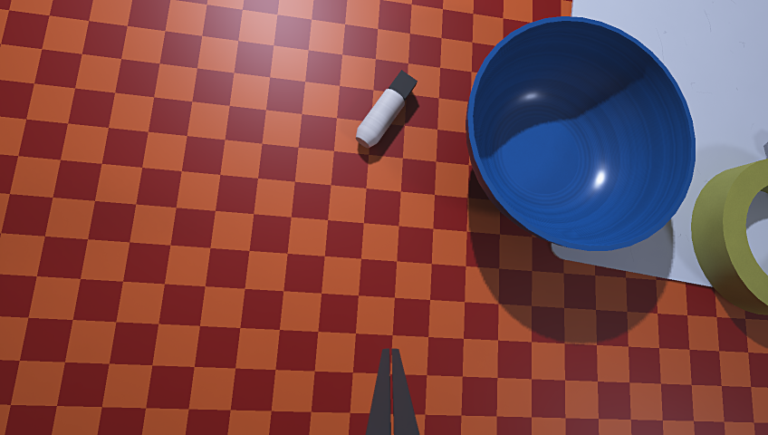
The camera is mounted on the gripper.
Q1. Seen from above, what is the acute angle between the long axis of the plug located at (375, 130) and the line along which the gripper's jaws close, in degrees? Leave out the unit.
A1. 55

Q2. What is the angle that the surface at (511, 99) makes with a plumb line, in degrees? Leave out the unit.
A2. 51

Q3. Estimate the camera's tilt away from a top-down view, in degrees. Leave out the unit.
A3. 12

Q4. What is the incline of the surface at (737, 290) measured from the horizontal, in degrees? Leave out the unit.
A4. 90

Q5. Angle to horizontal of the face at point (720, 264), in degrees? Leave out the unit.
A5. 90

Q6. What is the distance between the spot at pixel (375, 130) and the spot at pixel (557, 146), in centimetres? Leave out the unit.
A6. 13

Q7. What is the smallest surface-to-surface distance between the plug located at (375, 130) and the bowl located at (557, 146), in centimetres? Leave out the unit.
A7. 4

